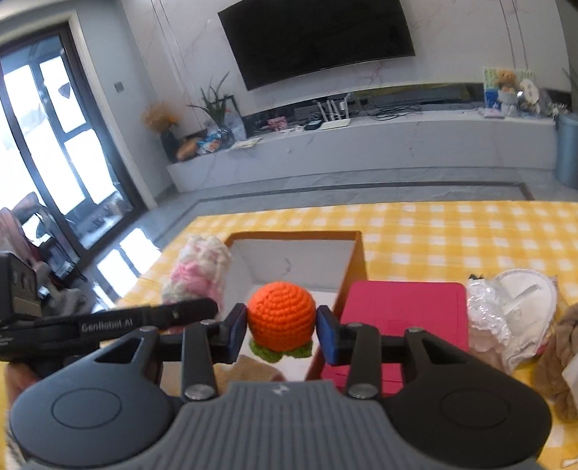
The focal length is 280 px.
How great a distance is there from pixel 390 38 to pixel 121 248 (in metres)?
2.476

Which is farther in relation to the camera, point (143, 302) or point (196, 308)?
point (143, 302)

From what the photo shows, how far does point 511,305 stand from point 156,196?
111.86 inches

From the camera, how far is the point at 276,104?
1928 millimetres

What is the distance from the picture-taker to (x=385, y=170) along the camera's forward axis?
164.6 centimetres

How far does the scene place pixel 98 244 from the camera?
6.976ft

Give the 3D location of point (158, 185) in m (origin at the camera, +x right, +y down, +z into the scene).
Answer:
(-1.307, -0.507, 2.548)

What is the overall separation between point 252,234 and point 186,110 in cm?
232.3

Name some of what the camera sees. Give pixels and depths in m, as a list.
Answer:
- table (453, 232): 0.440 m
- open box (294, 255): 0.413 m
- flat pink case (402, 314): 0.223 m
- crocheted orange ball (281, 316): 0.119 m
- big dark television (316, 32): 1.395 m

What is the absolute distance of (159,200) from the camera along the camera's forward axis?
2577 millimetres

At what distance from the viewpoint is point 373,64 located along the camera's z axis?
4.856ft

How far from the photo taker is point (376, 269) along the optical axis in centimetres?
43.3

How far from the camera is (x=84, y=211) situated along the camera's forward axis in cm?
250.4

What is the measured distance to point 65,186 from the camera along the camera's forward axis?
221.0 cm

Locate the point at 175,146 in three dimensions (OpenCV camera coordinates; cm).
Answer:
(-106.8, -84.9, 239.6)

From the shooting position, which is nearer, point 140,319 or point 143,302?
point 140,319

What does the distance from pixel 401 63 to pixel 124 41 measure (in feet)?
8.262

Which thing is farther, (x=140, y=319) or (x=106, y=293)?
(x=106, y=293)
